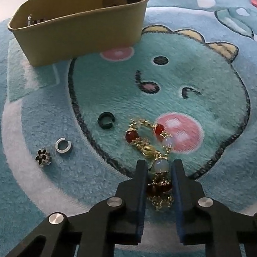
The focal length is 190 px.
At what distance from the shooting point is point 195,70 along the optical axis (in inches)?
7.05

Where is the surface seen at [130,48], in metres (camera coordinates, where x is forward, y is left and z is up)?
(0.203, 0.000, 0.089)

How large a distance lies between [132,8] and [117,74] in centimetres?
6.9

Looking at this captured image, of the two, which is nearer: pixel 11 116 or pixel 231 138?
pixel 231 138

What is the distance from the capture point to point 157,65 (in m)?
0.185

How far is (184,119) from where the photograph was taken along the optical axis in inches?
5.88

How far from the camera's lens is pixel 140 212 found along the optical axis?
0.257 feet

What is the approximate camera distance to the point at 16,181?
5.00 inches

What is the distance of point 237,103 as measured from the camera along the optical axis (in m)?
0.154

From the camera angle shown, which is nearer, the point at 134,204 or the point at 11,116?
the point at 134,204

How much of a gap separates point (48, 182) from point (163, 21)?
24.2cm

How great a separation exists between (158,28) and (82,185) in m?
0.207

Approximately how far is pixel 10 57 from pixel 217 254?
0.932ft

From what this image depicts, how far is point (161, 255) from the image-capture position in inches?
3.86

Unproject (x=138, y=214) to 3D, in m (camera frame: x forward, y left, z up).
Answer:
(0.076, -0.003, -0.037)

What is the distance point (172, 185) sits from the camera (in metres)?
0.110

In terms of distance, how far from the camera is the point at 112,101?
0.163 m

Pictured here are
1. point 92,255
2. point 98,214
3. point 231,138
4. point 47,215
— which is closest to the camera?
point 92,255

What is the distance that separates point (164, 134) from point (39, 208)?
0.350ft

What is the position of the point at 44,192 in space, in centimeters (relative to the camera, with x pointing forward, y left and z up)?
(12.3, 6.1, -4.6)

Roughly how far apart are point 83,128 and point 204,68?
0.432 feet

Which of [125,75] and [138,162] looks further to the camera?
[125,75]

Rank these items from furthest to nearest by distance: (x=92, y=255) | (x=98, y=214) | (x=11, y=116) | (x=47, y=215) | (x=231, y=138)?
(x=11, y=116) > (x=231, y=138) > (x=47, y=215) > (x=98, y=214) > (x=92, y=255)
